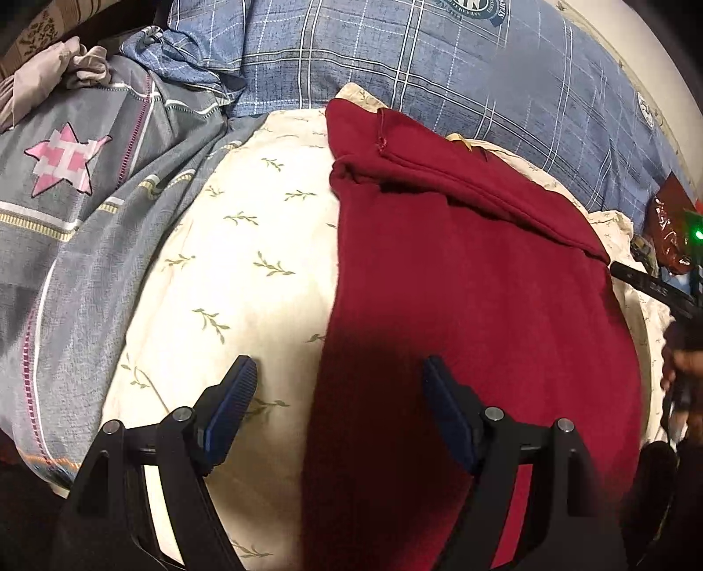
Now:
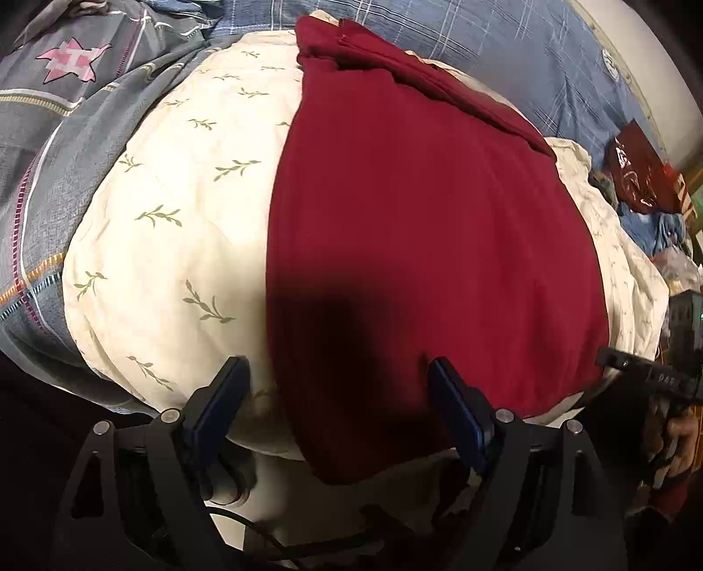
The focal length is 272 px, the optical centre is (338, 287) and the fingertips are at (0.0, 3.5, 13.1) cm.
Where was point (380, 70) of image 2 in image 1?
[432, 194]
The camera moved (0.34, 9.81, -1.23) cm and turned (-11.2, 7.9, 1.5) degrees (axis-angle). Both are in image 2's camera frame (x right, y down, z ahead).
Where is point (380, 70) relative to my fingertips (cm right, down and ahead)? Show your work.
In image 1: (432, 194)
Lens distortion: too large to triangulate
Depth by eye ≈ 19.6 cm
Right of the camera ≈ 4.0 cm
Down from the camera ≈ -20.8 cm
From the fingertips = (right, down, depth) - fingertips = (4.0, -20.8, 19.6) - (0.0, 3.5, 13.1) = (4.0, -24.3, 6.5) cm
Between the fingers? no
